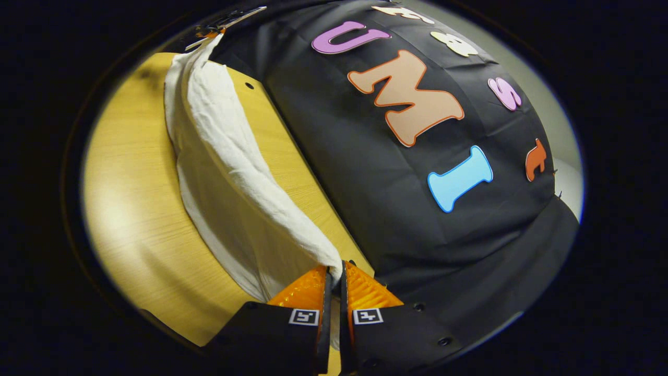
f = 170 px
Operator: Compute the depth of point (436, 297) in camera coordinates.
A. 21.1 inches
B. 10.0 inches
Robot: A. 21.1 inches
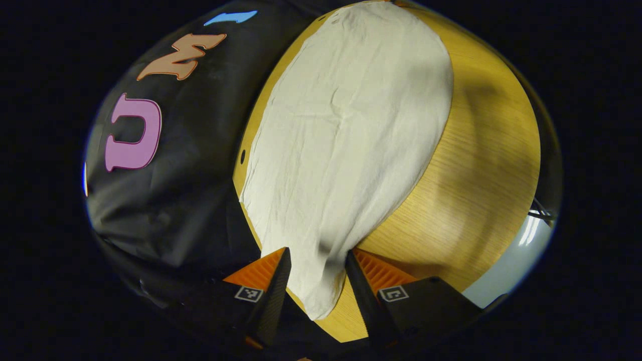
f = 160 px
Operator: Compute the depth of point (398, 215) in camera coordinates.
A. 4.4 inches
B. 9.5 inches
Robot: A. 4.4 inches
